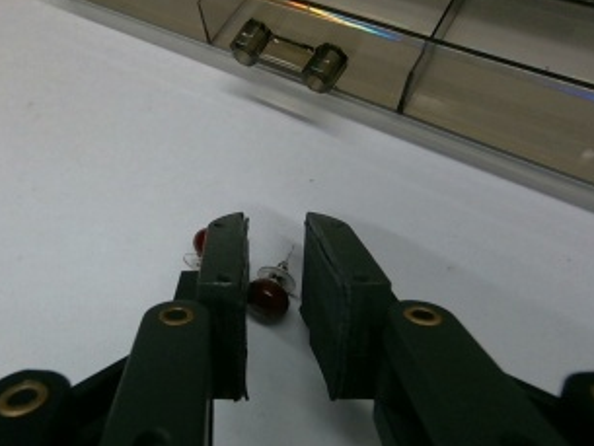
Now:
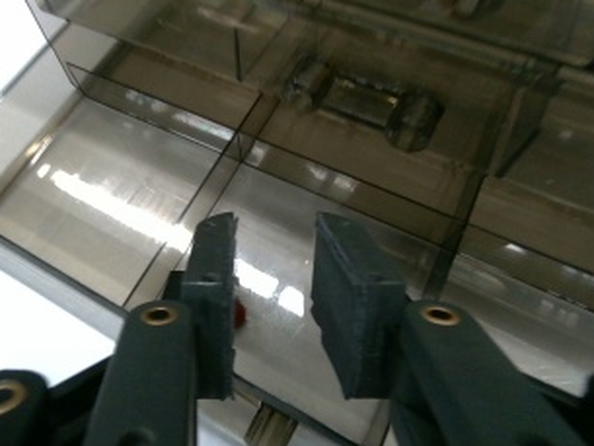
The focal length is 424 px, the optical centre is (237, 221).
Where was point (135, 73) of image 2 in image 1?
out of view
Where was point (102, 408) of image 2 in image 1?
on the gripper
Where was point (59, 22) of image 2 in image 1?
out of view
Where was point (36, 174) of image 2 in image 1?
out of view
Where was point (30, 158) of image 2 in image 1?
out of view
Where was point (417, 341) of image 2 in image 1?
on the gripper
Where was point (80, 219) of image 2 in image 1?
out of view
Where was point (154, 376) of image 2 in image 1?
on the gripper
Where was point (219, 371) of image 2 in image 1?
on the gripper
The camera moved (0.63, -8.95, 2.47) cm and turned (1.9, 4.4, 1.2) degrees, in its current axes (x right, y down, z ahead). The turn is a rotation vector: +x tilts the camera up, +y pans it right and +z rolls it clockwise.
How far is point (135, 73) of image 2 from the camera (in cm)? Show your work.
Same point in image 1: out of view, so can't triangulate
Estimated depth: about 14.9 cm
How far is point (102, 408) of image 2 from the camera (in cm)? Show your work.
Same point in image 1: it moves with the camera, so can't triangulate
Estimated depth: about 4.5 cm
